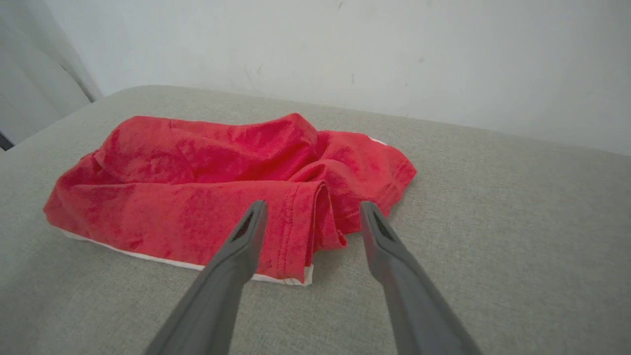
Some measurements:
the point at x=121, y=26 z distance from camera: 25.7 inches
sensor-to-point at x=541, y=147 distance: 12.1 inches
camera-to-point at x=126, y=140 distance: 9.0 inches
